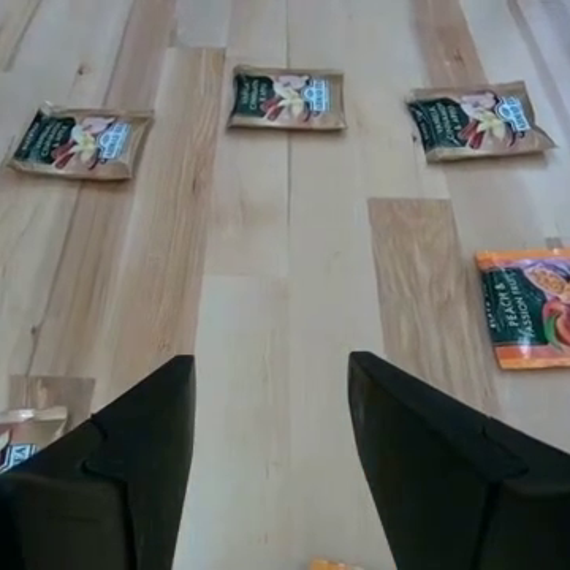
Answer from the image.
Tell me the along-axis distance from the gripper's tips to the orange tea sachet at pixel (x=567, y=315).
122mm

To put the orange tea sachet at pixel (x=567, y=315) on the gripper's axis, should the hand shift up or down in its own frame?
down

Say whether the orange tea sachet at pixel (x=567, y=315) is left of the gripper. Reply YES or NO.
NO

